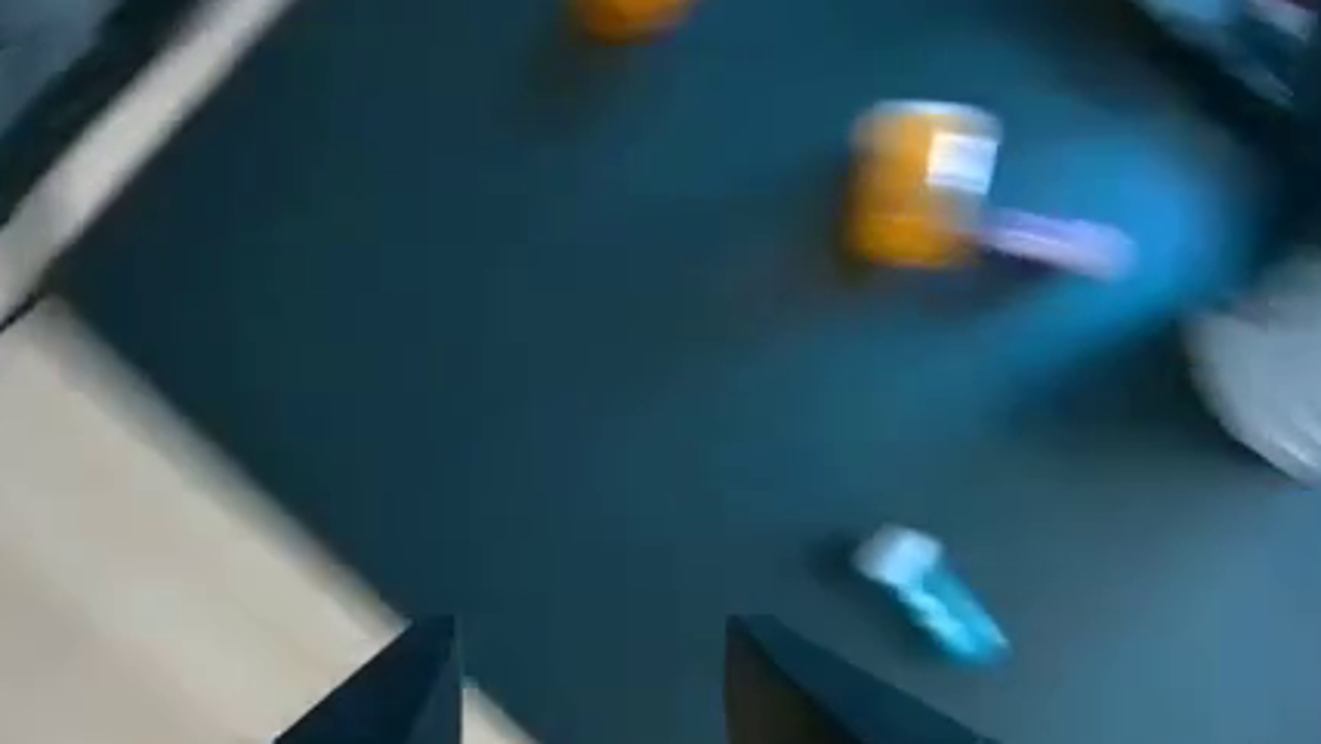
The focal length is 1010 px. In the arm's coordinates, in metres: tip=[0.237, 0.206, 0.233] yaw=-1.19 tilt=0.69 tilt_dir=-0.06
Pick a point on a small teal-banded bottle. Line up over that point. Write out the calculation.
Small teal-banded bottle: at (902, 554)
Where the gripper would land: (309, 732)
Error right in the image ≈ 0.248 m
Error up in the image ≈ 0.076 m
Image right, in the arm's axes = (cos(yaw), sin(yaw)) = (cos(-1.19), sin(-1.19)) = (0.372, -0.928)
Image up, in the arm's axes = (-sin(yaw), cos(yaw)) = (0.928, 0.372)
Move = error right × image right + error up × image up = 0.248 × (0.372, -0.928) + 0.076 × (0.928, 0.372) = (0.163, -0.202) m
Target = tip + move = (0.237, 0.206) + (0.163, -0.202) = (0.400, 0.004) m
Length of the move = √(0.163² + (-0.202)²) = 0.260 m
Lined up before moving (within 0.02 m)? 0.260 ≥ 0.02, so no
